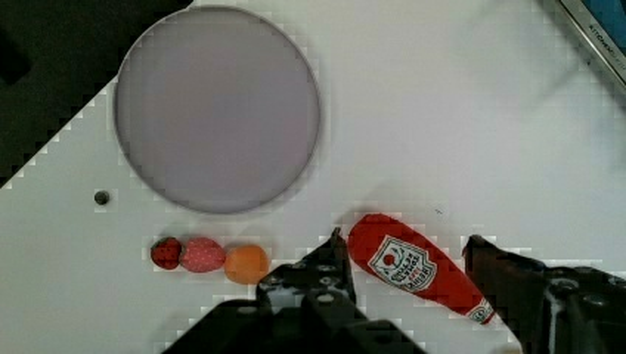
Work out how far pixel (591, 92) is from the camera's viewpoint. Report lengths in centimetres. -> Roughly 59.5 centimetres
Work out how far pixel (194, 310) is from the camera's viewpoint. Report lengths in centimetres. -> Roughly 56.4 centimetres
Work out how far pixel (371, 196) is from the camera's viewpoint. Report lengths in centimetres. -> Roughly 57.6 centimetres
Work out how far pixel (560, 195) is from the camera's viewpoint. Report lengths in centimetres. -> Roughly 58.8 centimetres
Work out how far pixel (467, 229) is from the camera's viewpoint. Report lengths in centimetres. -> Roughly 58.0 centimetres
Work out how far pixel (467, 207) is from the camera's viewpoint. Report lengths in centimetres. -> Roughly 57.8 centimetres
